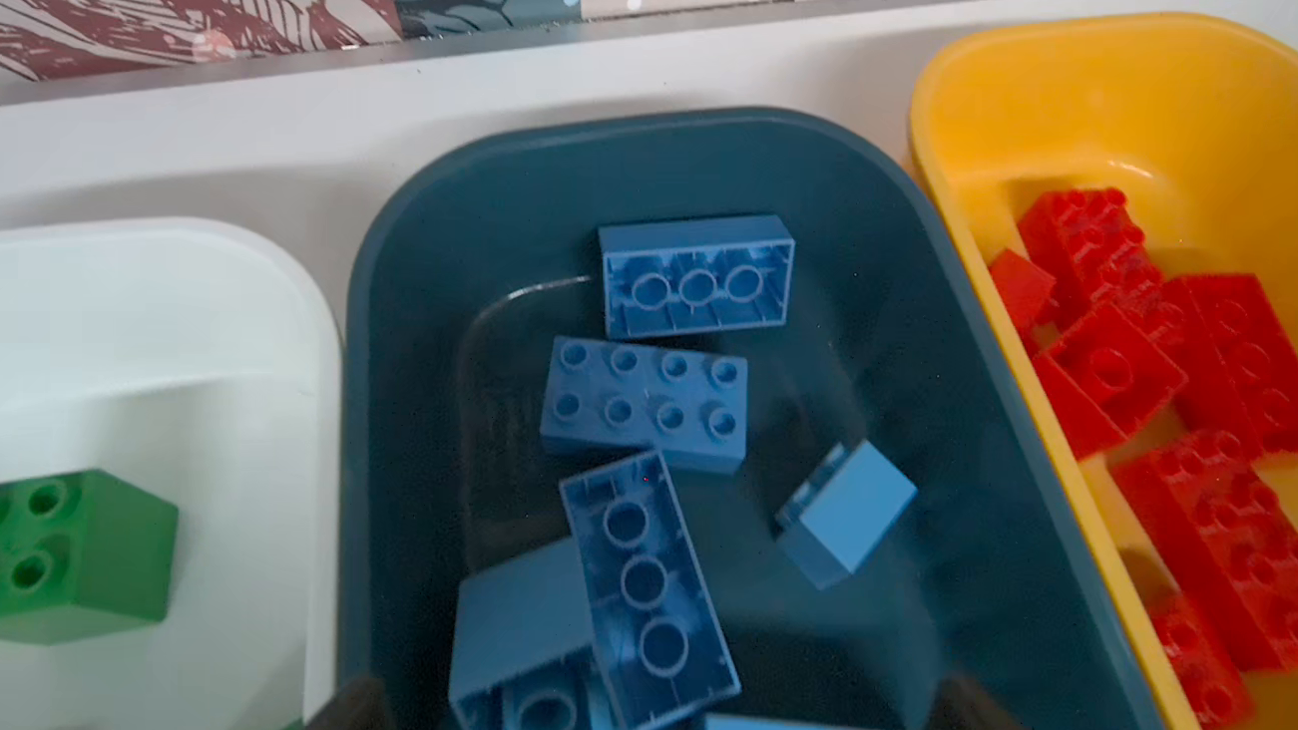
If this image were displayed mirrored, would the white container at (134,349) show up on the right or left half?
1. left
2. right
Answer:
2
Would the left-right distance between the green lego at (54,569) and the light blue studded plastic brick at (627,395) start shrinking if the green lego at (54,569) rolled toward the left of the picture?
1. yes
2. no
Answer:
2
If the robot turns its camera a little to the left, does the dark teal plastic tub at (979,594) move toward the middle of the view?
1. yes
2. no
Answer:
2
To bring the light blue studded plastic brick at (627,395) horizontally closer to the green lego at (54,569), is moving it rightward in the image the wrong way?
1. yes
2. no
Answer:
1
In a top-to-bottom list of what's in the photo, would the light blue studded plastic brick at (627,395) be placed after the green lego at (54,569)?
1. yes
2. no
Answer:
2
